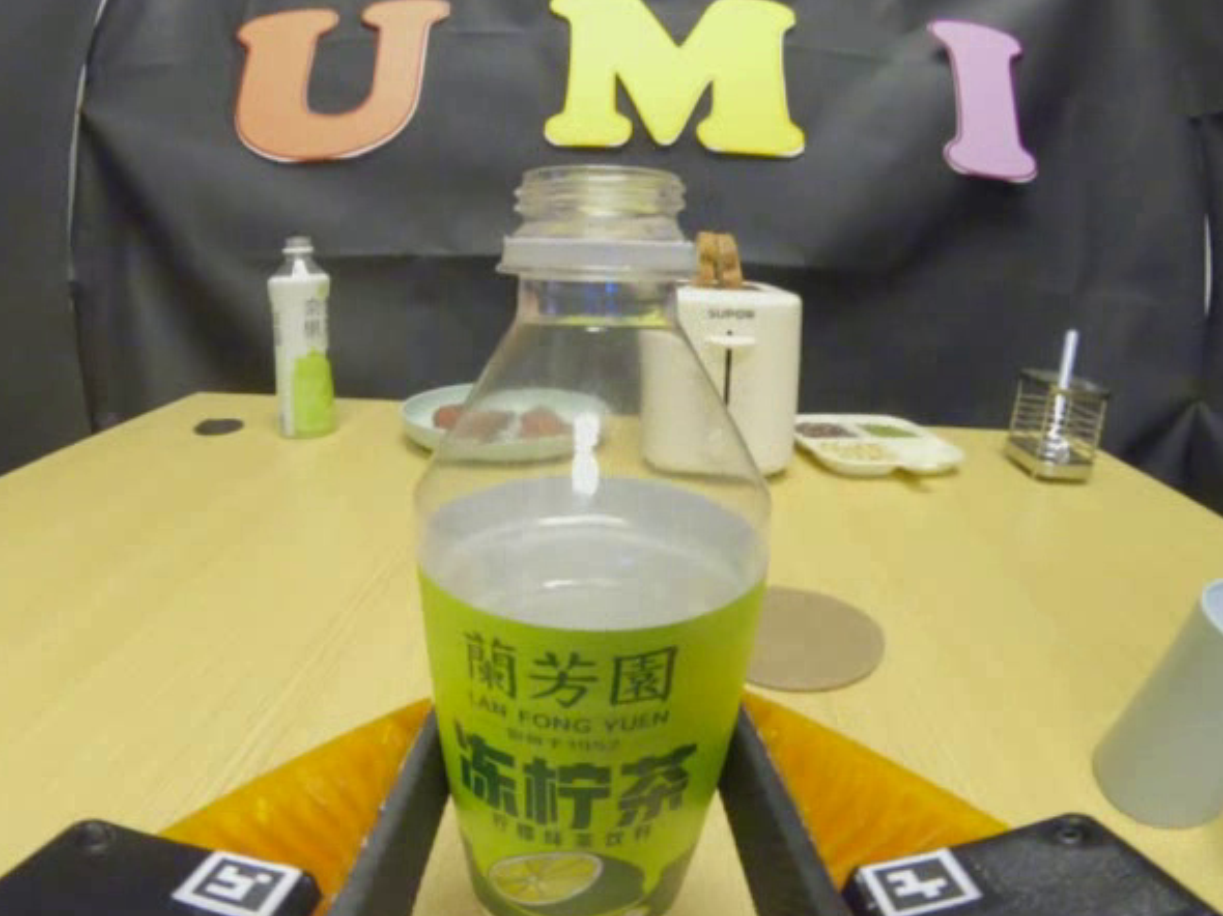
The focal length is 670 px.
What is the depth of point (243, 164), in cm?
72.2
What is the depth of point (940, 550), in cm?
39.1
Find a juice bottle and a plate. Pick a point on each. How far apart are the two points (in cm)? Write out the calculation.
Juice bottle: at (585, 525), depth: about 9.2 cm
Plate: at (513, 401), depth: about 9.9 cm
Offset across the image: about 2.3 cm
Depth offset = 9.9 - 9.2 = 0.7 cm
Distance = sqrt(offset across the image^2 + depth offset^2) = sqrt(2.3^2 + 0.7^2) = 2.4 cm
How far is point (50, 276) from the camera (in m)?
0.67
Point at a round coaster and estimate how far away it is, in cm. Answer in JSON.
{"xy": [815, 653], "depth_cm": 28.0}
